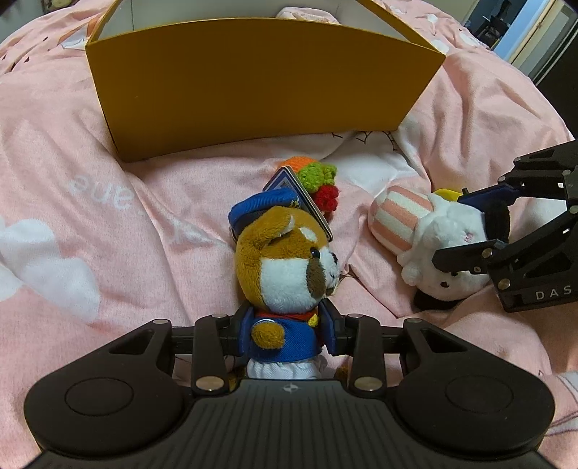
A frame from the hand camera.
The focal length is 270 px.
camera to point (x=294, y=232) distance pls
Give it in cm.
13.6 centimetres.
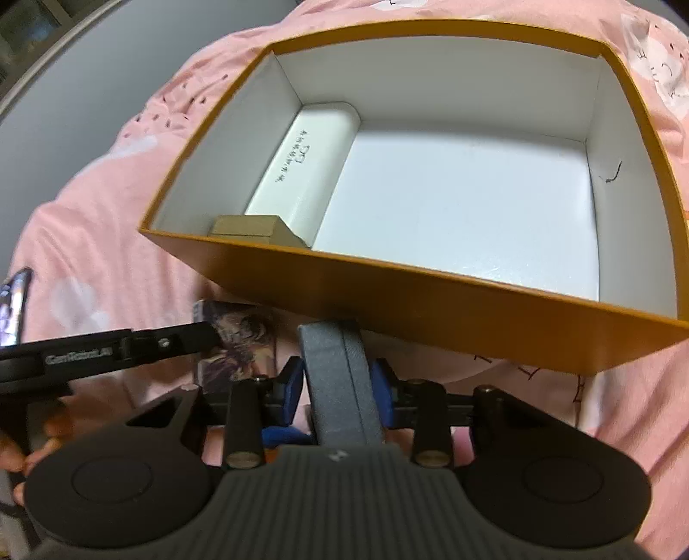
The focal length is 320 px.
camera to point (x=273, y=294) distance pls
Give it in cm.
20.7 centimetres.
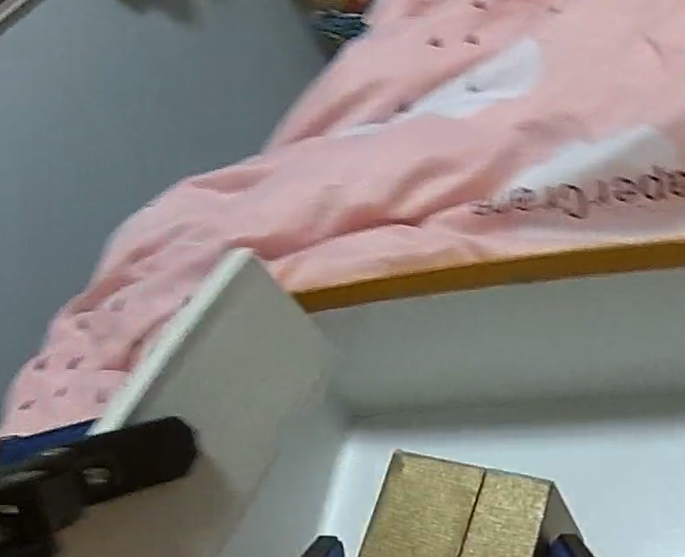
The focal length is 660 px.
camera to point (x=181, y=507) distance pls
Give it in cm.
20.7 centimetres.
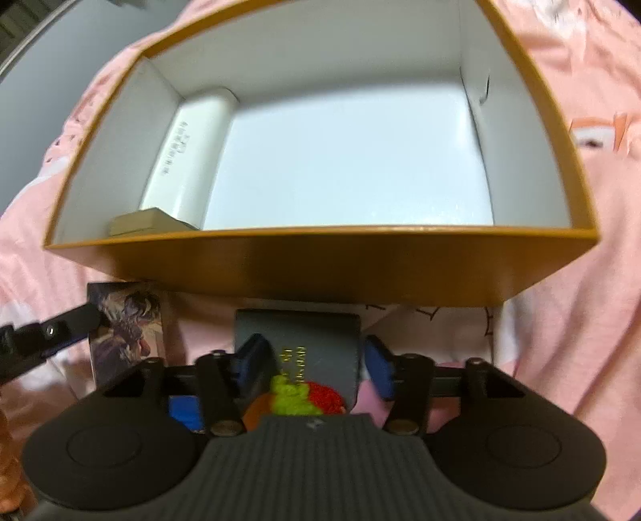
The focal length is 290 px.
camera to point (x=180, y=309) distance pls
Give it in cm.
22.2 centimetres.
